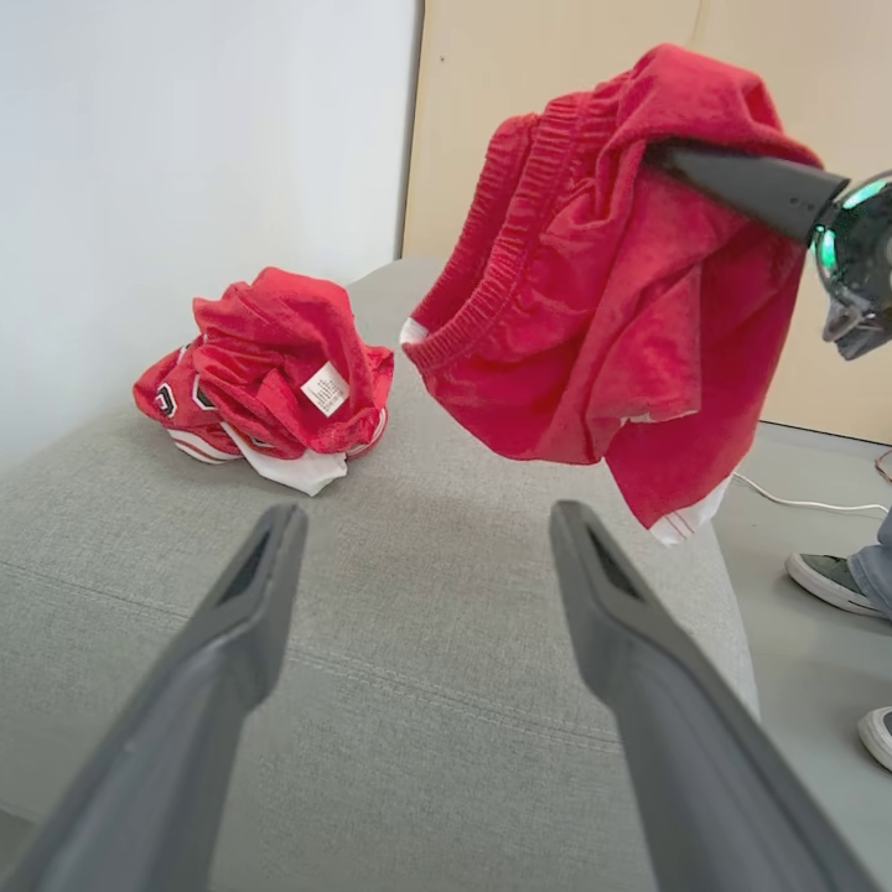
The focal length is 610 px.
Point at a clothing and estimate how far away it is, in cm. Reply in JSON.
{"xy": [595, 332], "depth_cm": 24.6}
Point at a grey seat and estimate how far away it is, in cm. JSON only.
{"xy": [430, 769], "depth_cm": 31.9}
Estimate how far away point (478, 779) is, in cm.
31.4
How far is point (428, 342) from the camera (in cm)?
28.3
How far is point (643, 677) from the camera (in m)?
0.073
